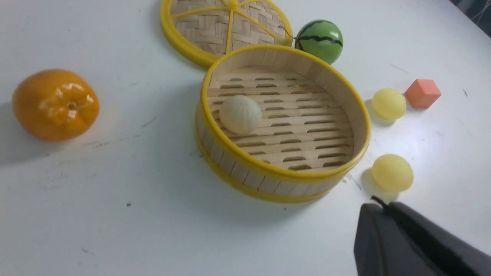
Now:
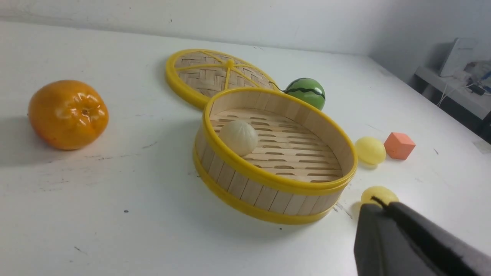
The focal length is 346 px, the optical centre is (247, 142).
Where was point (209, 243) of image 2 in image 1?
[211, 234]
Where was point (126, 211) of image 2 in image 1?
[127, 204]
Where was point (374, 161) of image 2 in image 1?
[392, 117]
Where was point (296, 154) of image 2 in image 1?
[305, 122]
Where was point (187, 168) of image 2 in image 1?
[189, 147]
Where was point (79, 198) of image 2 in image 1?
[80, 197]
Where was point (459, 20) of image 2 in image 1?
out of view
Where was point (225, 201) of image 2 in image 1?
[228, 183]
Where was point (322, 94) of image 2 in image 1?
[339, 41]
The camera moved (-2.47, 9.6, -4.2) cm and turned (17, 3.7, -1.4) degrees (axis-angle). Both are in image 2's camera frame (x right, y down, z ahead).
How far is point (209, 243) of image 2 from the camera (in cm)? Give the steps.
In image 1: (211, 234)
Lens distortion: small
With the camera's turn undone = (211, 234) rotated by (-17, -3.7, 1.4) degrees = (177, 358)
Shift in y = 358 - 243 = 115 px
Pixels from centre = 358 - 142 = 216 px
Depth = (focal length * move down - pixels from centre * move ahead) / shift = (346 * 9.6 - 216 * (-4.2)) / 115 = (3321.6 - (-907.2)) / 115 = 4228.8 / 115 = 36.8 cm
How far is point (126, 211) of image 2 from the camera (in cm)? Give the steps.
In image 1: (127, 204)
Lens distortion: small
With the camera's turn undone = (127, 204) rotated by (-17, -3.7, 1.4) degrees = (84, 319)
Shift in y = 319 - 211 = 108 px
Pixels from centre = 319 - 142 = 177 px
Depth = (focal length * move down - pixels from centre * move ahead) / shift = (346 * 9.6 - 177 * (-4.2)) / 108 = (3321.6 - (-743.4)) / 108 = 4065 / 108 = 37.6 cm
